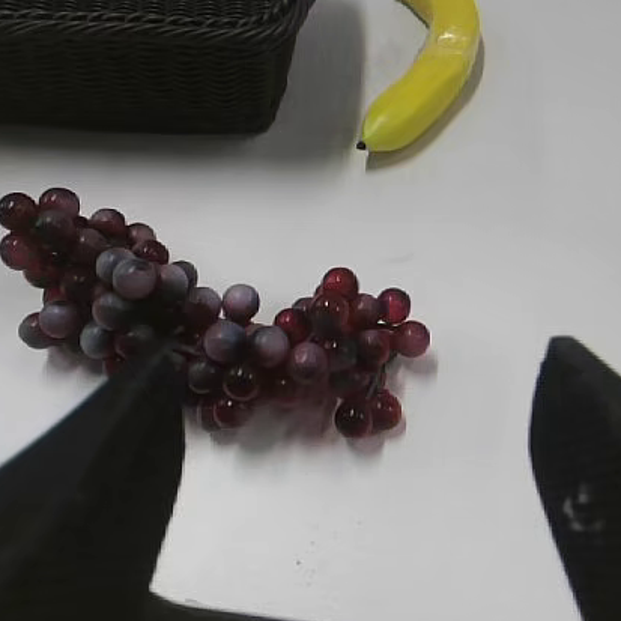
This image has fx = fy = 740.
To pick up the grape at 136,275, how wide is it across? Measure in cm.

I'd estimate 1.9 centimetres.

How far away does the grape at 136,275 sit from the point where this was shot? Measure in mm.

Maybe 324 millimetres.

